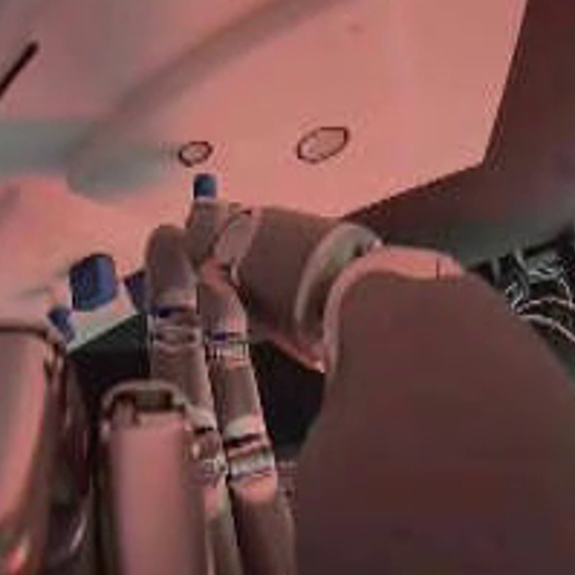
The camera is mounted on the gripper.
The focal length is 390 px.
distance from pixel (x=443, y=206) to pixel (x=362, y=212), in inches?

3.5 inches

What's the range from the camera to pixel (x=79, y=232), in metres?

0.159 metres

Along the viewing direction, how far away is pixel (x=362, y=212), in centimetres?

25.8 centimetres

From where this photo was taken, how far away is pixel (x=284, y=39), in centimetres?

10.3 centimetres

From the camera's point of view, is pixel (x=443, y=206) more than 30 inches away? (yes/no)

no

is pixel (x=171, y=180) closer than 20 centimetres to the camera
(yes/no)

yes

